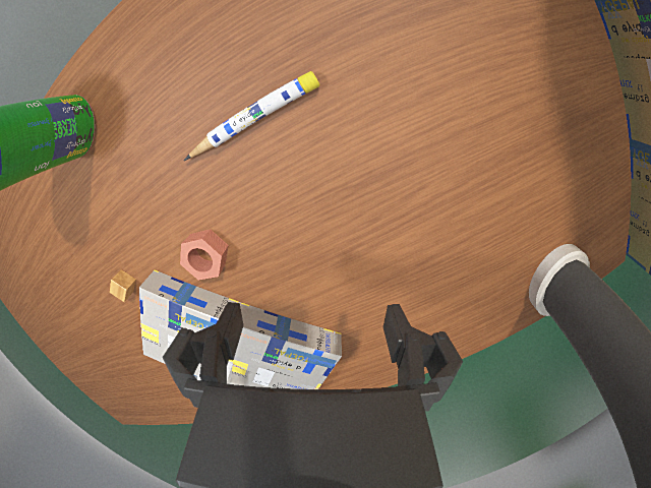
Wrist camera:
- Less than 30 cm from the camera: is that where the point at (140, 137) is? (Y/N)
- Y
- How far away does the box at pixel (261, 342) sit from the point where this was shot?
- The distance from the camera to the box at pixel (261, 342) is 25.8 cm.
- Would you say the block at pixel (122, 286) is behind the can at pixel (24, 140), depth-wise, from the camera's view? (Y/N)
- Y
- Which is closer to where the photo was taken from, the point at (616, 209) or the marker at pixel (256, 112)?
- Of the two, the point at (616, 209) and the marker at pixel (256, 112), the one nearest the camera is the marker at pixel (256, 112).
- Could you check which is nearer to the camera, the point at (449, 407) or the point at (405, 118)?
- Between the point at (449, 407) and the point at (405, 118), the one more in the foreground is the point at (405, 118).
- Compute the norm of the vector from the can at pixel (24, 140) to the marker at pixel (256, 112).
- The real-world distance between the can at pixel (24, 140) and the marker at pixel (256, 112) is approximately 18.1 cm.
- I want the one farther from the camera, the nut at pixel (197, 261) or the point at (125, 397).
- Of the nut at pixel (197, 261) and the point at (125, 397), the one sitting further away is the point at (125, 397).
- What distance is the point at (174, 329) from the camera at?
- Seen from the camera, the point at (174, 329) lies at a depth of 25.6 cm.
